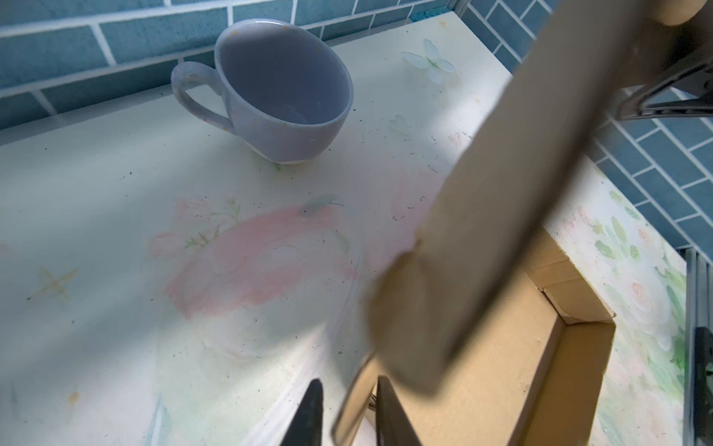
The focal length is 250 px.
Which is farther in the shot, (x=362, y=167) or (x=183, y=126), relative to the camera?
(x=362, y=167)

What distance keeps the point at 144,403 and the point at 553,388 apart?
0.393 metres

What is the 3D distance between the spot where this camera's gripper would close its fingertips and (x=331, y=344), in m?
0.140

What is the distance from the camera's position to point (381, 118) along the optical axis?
35.9 cm

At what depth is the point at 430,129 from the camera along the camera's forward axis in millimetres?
387

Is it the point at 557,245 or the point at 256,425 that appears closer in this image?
the point at 256,425

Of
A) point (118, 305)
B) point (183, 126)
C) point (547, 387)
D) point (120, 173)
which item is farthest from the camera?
point (547, 387)

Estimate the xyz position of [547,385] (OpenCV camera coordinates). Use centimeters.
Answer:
(23.2, 15.3, 28.7)

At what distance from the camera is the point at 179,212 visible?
22.5cm

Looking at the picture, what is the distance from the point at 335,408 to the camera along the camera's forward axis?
21.2cm

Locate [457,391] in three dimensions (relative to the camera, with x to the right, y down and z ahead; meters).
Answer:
(0.112, 0.139, 0.252)

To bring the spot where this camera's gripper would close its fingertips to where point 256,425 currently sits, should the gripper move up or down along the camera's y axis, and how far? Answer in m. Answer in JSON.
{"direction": "down", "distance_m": 0.078}

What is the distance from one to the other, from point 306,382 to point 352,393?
0.140ft

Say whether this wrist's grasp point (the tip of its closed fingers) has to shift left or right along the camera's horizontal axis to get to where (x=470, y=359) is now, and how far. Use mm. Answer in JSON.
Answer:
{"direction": "right", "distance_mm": 134}

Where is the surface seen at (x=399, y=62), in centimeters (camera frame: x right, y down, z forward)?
(9.0, -28.5, 42.3)

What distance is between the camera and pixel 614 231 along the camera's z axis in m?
0.465

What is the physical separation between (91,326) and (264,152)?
182 mm

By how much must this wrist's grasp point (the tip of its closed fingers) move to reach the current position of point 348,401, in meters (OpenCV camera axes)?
(0.003, 0.077, 0.123)

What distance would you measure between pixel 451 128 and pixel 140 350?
1.521 feet

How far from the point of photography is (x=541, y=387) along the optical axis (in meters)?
0.288

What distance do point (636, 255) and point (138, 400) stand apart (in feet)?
2.442

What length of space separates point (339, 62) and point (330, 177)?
0.106m

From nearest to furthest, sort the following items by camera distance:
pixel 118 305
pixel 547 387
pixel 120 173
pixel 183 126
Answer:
pixel 118 305, pixel 120 173, pixel 183 126, pixel 547 387

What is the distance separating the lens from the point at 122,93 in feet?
0.866

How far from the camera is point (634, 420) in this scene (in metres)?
0.321

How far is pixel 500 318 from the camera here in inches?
11.93
